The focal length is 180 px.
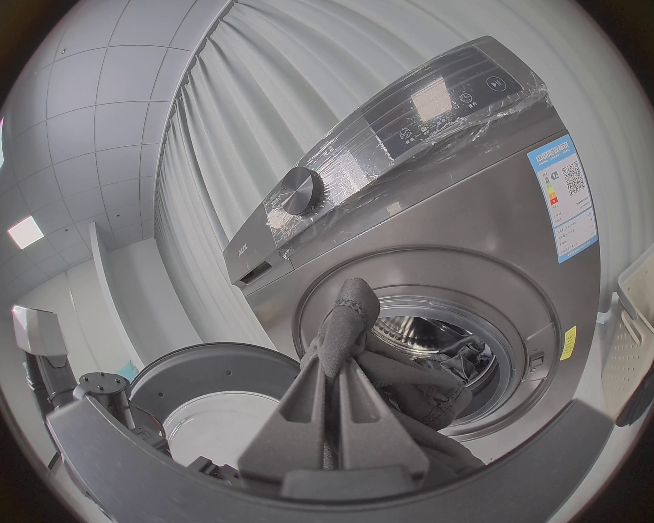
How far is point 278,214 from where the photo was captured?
24.6cm

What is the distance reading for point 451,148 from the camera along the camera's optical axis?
11.8 centimetres

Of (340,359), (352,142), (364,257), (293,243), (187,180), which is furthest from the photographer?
(187,180)

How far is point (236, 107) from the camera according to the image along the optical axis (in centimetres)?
76.9

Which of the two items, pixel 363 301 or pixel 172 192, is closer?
pixel 363 301

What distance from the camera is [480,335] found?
0.525 ft

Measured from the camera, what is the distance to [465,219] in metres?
0.137

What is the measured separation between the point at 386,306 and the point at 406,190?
0.141 metres

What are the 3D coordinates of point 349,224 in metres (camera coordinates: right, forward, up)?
(0.025, 0.196, 0.041)

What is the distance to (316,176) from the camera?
194 millimetres

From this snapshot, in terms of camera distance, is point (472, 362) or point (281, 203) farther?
point (472, 362)

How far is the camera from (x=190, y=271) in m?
1.841

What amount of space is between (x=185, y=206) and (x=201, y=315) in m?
1.687

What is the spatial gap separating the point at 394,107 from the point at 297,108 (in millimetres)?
717

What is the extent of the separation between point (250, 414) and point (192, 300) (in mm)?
2821

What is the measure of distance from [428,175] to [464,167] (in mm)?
34

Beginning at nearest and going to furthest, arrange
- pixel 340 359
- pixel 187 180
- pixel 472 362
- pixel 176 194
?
pixel 340 359, pixel 472 362, pixel 187 180, pixel 176 194

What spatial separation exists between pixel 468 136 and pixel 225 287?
160.7 centimetres

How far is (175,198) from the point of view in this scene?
1515 millimetres

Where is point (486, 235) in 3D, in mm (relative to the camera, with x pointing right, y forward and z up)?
(149, 130, 25)

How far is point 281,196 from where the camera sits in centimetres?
22.0

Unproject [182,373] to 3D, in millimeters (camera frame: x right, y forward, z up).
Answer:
(-239, 207, -184)

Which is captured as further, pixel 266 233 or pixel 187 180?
pixel 187 180
